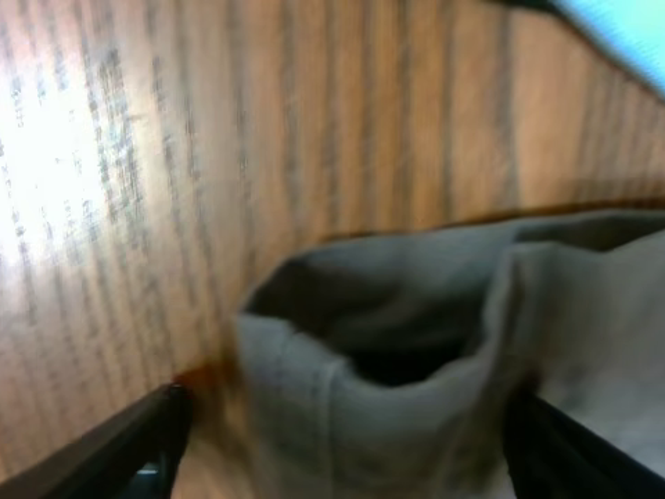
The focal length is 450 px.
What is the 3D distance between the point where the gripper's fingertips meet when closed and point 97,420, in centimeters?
5.2

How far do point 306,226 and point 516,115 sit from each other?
43 mm

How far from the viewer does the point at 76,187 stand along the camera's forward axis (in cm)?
8.3

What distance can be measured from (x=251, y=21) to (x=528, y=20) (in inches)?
1.84

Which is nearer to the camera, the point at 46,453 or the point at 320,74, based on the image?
the point at 320,74

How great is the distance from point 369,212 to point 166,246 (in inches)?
1.52

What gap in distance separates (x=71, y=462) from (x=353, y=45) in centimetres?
7.6

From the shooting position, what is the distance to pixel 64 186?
0.083 meters

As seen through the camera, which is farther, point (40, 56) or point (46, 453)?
point (46, 453)

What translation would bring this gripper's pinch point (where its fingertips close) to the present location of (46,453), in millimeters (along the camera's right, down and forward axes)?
(-64, 10, 3)

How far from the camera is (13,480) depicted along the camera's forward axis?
0.191 feet

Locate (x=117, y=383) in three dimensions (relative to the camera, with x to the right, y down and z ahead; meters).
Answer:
(-0.044, 0.028, 0.094)

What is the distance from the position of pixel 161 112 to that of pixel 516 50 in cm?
6.2

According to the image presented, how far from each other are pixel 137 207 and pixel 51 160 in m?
0.017

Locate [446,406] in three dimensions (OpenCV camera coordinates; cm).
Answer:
(2.1, 2.9, 8.2)

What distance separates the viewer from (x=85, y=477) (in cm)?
6.2

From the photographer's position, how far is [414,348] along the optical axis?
3.43 inches

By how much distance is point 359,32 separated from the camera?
75 millimetres

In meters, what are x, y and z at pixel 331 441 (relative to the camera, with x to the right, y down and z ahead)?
(0.000, 0.037, 0.086)

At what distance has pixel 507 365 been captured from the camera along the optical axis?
84 millimetres

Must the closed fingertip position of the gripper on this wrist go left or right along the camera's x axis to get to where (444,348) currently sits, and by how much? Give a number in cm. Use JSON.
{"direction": "right", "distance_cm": 1.9}

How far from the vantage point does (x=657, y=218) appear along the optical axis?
0.081m

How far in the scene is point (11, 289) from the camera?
0.088 meters
